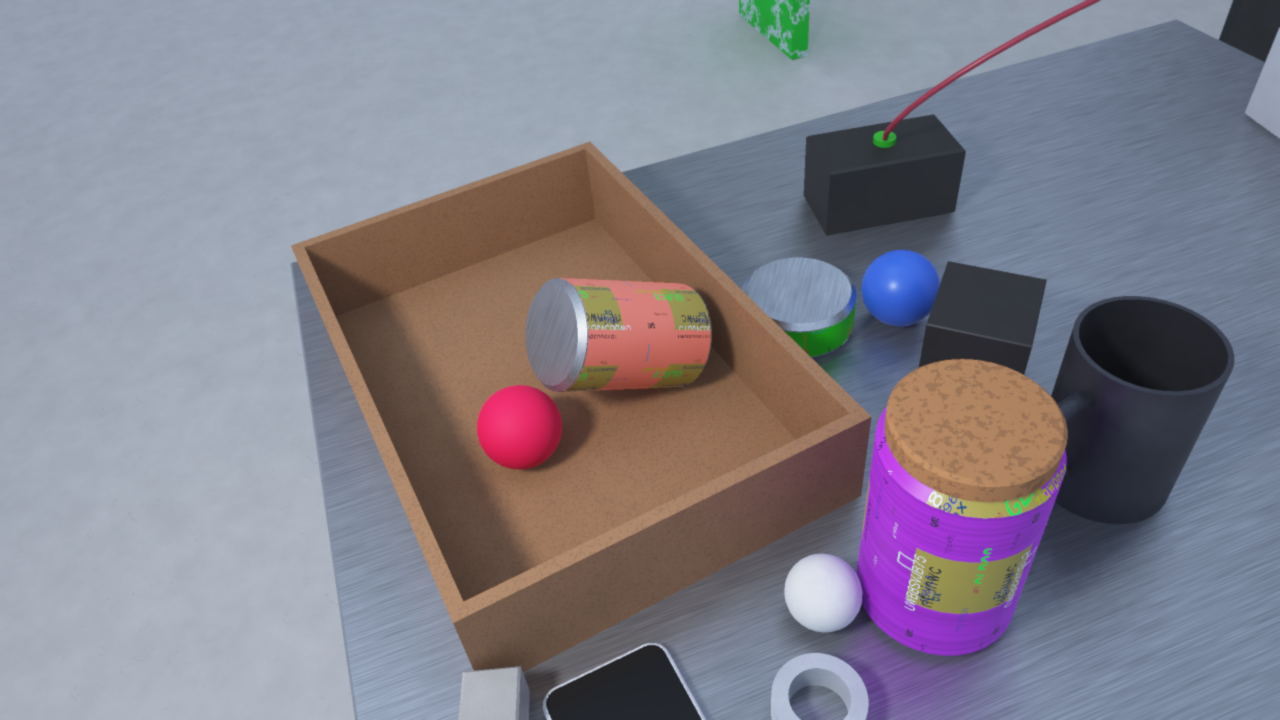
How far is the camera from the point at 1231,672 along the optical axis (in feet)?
1.58

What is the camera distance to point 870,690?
49.2cm

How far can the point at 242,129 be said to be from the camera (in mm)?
2326

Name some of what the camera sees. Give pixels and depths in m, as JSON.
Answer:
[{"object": "ball", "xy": [900, 287], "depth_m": 0.656}, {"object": "box", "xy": [983, 317], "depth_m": 0.587}]

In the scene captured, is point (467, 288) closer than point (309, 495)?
Yes

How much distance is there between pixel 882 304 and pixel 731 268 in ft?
0.47

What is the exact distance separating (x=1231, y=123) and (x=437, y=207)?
0.73 meters

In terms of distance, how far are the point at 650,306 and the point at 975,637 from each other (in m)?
0.28

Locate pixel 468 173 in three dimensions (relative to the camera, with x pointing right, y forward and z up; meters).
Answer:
(-0.390, 2.079, 0.424)

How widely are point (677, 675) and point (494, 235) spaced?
426 mm

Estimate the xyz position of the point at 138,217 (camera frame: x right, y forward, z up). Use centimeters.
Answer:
(-113.2, 206.5, 32.2)

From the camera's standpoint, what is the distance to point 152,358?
1704mm

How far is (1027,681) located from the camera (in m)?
0.49

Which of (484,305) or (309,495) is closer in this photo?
(484,305)

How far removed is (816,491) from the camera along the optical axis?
55.4 centimetres

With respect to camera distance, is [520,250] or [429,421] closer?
[429,421]

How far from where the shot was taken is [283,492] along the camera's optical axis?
4.723 ft

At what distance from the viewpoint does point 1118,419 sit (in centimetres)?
49.9
